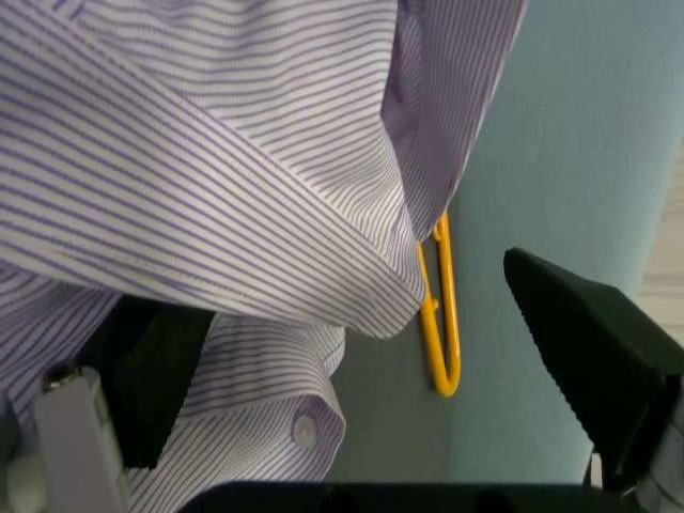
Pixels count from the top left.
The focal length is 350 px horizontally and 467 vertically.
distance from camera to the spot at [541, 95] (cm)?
Its depth is about 38.0 centimetres.
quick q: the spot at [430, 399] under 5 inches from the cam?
no
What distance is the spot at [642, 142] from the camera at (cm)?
The spot at [642, 142] sits about 32.1 centimetres away.
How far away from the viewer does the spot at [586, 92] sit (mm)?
Close to 354 millimetres.
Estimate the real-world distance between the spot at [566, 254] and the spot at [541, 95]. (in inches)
I get 5.5 inches.
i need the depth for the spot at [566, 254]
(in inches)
Maybe 13.2 inches.
